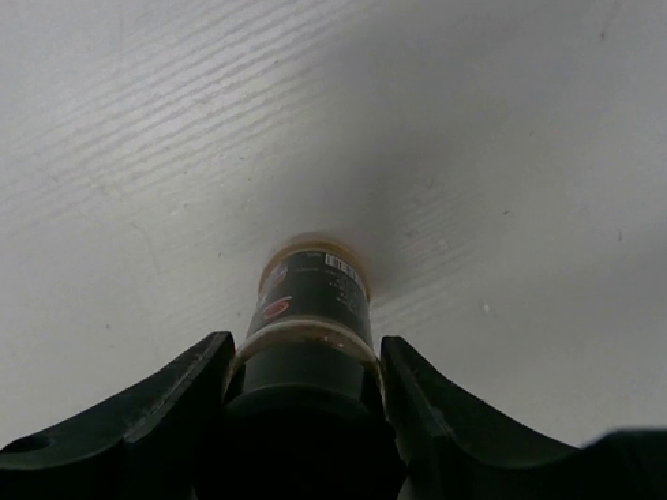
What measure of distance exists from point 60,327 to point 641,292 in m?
0.224

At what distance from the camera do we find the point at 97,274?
19.8cm

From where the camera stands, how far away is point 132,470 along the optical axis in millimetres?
72

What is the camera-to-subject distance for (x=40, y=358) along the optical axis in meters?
0.208

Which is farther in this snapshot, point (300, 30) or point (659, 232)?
point (659, 232)

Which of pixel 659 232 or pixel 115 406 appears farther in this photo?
pixel 659 232

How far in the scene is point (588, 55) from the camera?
0.584 feet

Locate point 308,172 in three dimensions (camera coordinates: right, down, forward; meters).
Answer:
(-0.009, -0.027, 0.188)

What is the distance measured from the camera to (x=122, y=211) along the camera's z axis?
0.191m

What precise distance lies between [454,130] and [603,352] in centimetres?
10.8

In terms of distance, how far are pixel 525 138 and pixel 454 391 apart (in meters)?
0.116

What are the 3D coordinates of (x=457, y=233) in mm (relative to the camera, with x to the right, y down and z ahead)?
(45, -6, 195)

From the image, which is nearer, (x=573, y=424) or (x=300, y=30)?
(x=300, y=30)

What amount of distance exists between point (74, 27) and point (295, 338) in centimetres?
13.1

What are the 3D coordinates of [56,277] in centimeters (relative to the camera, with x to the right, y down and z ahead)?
(-10.4, 1.0, 19.8)

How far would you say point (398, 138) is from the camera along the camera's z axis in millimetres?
185

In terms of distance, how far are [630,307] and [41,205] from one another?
0.223 meters

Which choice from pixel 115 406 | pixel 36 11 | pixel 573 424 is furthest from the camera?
pixel 573 424

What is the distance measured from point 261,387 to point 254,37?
0.400 ft

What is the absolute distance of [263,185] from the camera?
0.620 feet

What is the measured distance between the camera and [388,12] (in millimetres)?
174

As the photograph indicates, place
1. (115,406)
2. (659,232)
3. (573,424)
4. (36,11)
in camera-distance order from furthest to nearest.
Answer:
1. (573,424)
2. (659,232)
3. (36,11)
4. (115,406)

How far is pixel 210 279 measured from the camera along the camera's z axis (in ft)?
0.652
